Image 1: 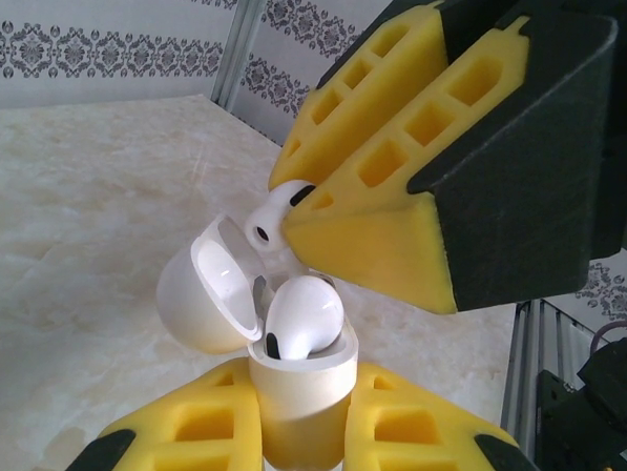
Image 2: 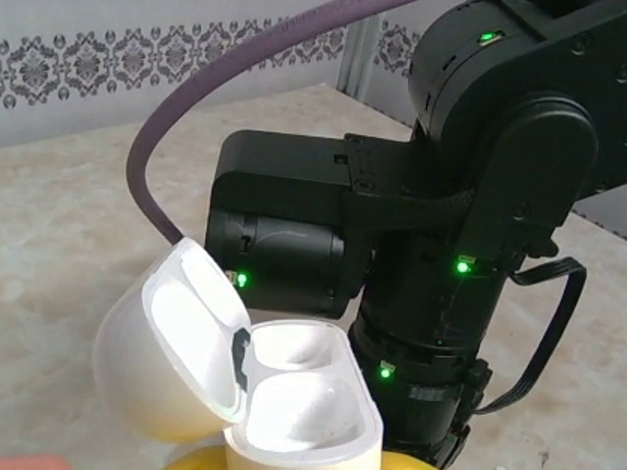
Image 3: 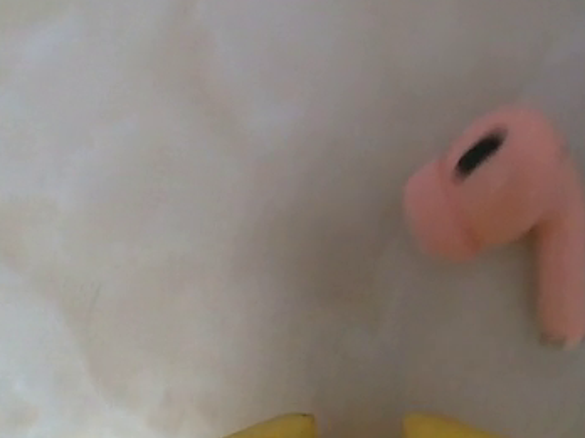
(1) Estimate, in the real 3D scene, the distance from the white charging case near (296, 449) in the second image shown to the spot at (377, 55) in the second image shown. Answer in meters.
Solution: I'd say 0.953 m.
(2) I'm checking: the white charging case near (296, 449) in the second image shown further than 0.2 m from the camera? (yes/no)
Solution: No
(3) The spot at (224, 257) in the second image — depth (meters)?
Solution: About 0.218 m from the camera.
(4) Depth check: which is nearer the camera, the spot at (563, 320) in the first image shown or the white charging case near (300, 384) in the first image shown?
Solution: The white charging case near (300, 384) in the first image shown is closest.
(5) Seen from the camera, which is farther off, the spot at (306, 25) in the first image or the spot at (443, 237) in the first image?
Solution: The spot at (306, 25) in the first image sits farther back.
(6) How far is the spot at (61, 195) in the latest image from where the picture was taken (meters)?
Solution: The camera is 0.102 m from the spot at (61, 195) in the latest image.
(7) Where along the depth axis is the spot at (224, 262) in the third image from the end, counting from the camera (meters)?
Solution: Roughly 0.087 m.
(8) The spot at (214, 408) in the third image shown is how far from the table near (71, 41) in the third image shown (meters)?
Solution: 0.058 m or so.
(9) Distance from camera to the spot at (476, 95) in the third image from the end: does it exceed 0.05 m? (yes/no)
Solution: Yes
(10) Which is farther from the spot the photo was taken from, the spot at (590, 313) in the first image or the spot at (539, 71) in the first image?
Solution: Looks like the spot at (590, 313) in the first image.
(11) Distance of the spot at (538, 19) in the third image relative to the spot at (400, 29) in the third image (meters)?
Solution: Roughly 0.018 m.
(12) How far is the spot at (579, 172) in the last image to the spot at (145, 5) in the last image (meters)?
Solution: Roughly 0.065 m.
